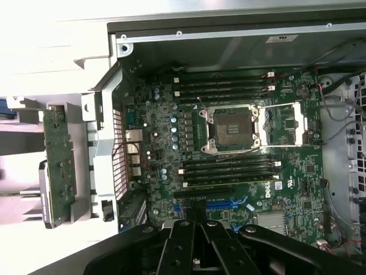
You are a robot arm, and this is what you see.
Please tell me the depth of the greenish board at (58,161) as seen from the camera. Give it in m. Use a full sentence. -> The camera sees the greenish board at (58,161) at a depth of 0.305 meters.
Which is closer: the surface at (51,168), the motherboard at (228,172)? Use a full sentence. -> Of the motherboard at (228,172) and the surface at (51,168), the one nearer the lens is the surface at (51,168).
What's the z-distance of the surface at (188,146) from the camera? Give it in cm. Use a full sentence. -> The depth of the surface at (188,146) is 35.0 centimeters.
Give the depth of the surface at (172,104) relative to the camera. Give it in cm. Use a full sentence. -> Seen from the camera, the surface at (172,104) lies at a depth of 34.9 centimeters.
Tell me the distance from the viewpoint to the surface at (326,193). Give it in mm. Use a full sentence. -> The depth of the surface at (326,193) is 365 millimeters.
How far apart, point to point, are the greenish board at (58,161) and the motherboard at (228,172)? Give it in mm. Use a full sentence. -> The actual distance between the greenish board at (58,161) and the motherboard at (228,172) is close to 248 millimeters.
